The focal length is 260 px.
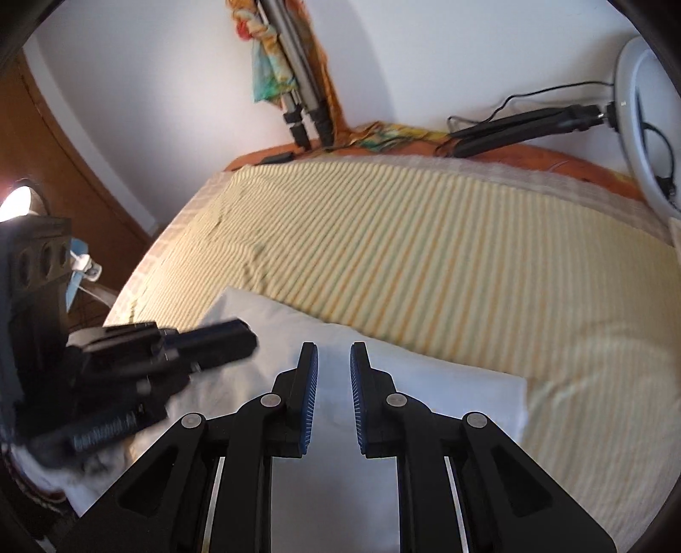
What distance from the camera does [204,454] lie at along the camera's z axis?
5.8cm

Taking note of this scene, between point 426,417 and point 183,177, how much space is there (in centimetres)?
99.4

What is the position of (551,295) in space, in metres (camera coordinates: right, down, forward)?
(0.150, 0.009, 0.137)

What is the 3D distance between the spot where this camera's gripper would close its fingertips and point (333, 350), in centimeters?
3.0

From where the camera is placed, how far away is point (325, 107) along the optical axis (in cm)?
30.6

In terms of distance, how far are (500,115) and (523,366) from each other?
0.994ft

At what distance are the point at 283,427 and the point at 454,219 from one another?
0.668ft

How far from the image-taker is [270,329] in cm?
18.0

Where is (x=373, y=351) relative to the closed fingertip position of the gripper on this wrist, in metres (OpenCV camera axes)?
(0.021, 0.004, 0.020)

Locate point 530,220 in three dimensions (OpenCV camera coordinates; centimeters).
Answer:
(16.7, -5.3, 17.5)

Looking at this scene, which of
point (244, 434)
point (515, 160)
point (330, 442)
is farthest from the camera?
point (515, 160)

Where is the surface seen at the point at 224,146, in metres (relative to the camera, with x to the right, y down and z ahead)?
(-0.275, -0.335, 0.543)

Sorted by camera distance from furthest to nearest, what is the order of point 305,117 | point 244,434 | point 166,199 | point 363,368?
point 166,199 → point 305,117 → point 363,368 → point 244,434

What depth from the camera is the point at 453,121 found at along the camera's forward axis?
28.1cm

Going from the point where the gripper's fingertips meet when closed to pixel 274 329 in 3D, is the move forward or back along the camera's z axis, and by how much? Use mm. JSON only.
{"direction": "forward", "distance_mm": 51}

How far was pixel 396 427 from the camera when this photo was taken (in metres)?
0.070

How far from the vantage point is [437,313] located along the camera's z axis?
0.542 ft

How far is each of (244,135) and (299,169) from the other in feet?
0.875

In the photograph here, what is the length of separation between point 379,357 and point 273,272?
136 millimetres

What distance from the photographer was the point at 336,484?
115 millimetres

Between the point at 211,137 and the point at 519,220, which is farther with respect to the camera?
the point at 211,137

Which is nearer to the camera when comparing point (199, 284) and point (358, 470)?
point (358, 470)

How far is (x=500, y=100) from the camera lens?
0.715 feet

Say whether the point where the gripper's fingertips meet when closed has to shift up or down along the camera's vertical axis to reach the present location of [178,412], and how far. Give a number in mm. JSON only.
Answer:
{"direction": "down", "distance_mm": 75}

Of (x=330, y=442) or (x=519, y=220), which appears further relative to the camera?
(x=519, y=220)

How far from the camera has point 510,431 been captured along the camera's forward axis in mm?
99

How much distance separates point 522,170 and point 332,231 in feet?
0.722
